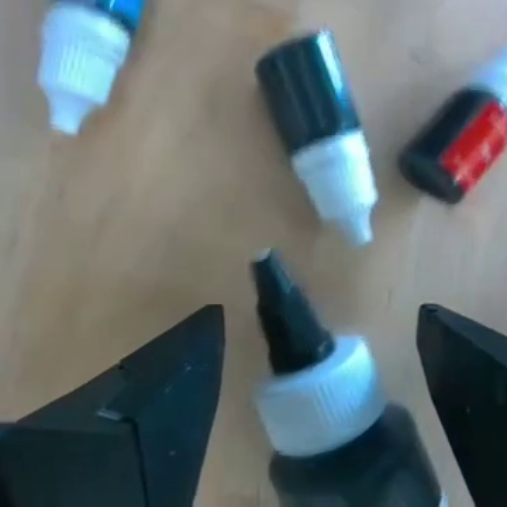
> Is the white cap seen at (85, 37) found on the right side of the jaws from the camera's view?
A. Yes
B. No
B
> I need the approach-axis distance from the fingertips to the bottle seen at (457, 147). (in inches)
0.4 in
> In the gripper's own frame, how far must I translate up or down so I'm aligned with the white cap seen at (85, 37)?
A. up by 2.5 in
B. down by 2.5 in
A
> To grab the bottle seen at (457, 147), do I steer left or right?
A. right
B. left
A
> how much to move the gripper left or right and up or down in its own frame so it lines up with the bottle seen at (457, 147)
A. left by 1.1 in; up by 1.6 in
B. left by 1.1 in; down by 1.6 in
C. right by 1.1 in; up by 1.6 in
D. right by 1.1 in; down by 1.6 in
C
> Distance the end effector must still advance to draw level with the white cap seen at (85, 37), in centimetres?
0.9 cm
